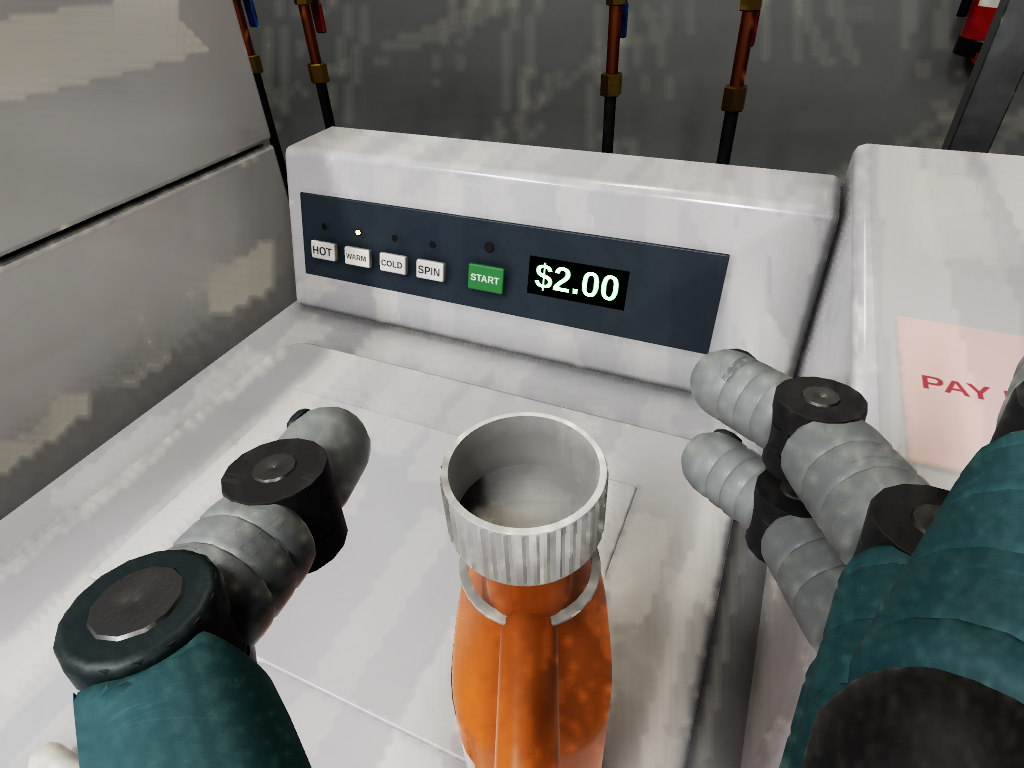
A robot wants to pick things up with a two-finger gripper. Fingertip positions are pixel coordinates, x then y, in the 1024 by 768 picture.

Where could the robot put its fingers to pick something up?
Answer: [[415, 537], [635, 530]]

